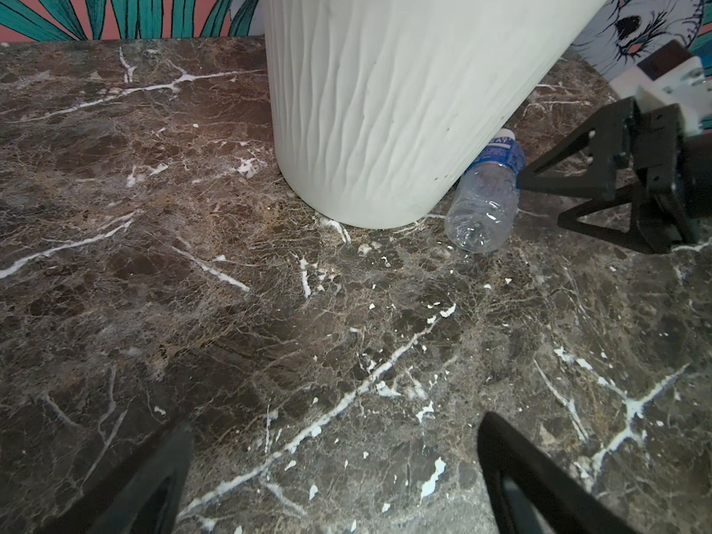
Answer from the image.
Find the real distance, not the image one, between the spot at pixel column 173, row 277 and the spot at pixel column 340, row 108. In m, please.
0.198 m.
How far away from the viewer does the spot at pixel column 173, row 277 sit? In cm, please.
26.1 cm.
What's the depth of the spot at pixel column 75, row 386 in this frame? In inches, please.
8.3 in.
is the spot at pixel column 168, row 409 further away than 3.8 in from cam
Yes.
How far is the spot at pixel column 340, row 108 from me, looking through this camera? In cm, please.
20.5 cm.
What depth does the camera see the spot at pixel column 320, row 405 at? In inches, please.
9.7 in.
